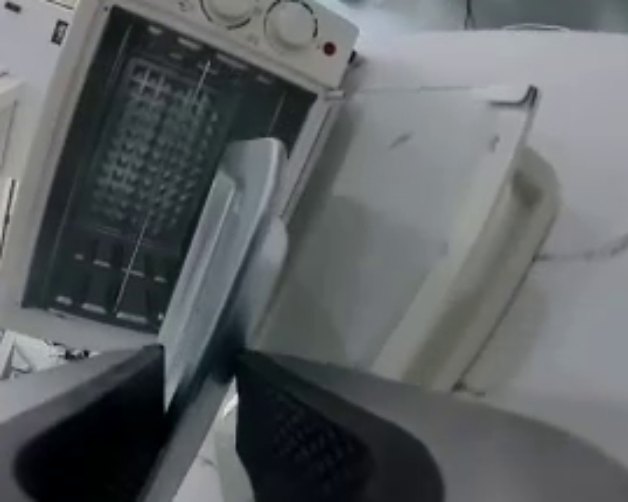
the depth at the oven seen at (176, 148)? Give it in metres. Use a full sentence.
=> From the viewpoint of this photo, the oven seen at (176, 148) is 0.313 m away.
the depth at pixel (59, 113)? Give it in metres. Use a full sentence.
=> From the viewpoint of this photo, pixel (59, 113) is 0.223 m away.
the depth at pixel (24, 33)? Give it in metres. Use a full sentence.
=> From the viewpoint of this photo, pixel (24, 33) is 2.521 m away.
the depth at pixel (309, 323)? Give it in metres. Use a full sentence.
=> From the viewpoint of this photo, pixel (309, 323) is 0.322 m away.
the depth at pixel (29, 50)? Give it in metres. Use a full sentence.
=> From the viewpoint of this photo, pixel (29, 50) is 2.642 m away.
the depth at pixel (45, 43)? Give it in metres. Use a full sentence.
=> From the viewpoint of this photo, pixel (45, 43) is 2.690 m away.
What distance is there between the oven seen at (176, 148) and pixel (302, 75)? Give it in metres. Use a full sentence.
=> The segment joining the oven seen at (176, 148) and pixel (302, 75) has a length of 0.142 m.
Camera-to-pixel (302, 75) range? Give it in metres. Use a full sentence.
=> In camera coordinates, pixel (302, 75) has a depth of 0.312 m.
